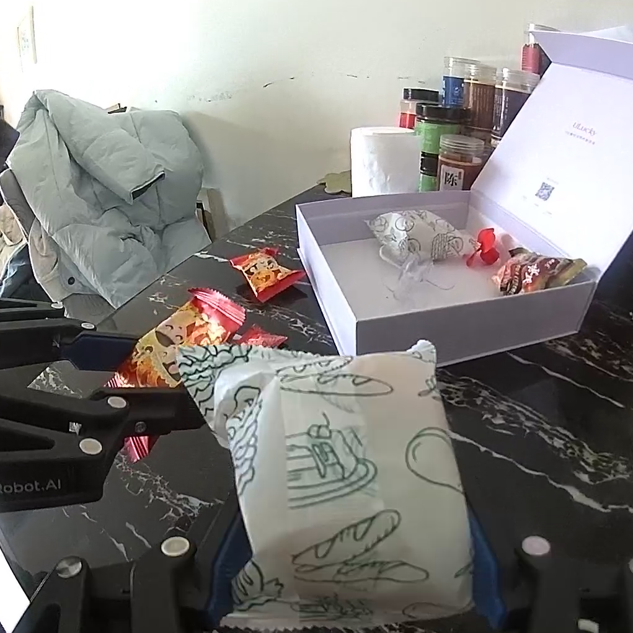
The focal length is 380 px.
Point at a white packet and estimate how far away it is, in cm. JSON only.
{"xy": [345, 467], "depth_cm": 8.6}
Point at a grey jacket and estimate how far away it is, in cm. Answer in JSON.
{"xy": [110, 185], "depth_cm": 64.1}
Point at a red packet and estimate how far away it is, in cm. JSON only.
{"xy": [265, 277], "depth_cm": 35.7}
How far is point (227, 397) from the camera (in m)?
0.099
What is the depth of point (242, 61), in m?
0.616
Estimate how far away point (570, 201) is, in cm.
30.2
